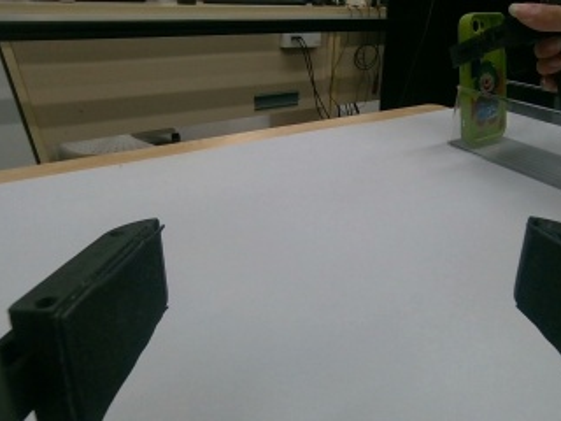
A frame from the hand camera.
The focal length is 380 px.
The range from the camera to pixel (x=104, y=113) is 136.8 centimeters.
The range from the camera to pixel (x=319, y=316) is 22.4 centimeters.
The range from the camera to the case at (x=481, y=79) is 44.7 centimeters.
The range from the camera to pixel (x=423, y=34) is 137.3 centimeters.
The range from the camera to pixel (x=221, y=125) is 162.0 centimeters.
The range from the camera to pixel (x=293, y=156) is 44.4 centimeters.
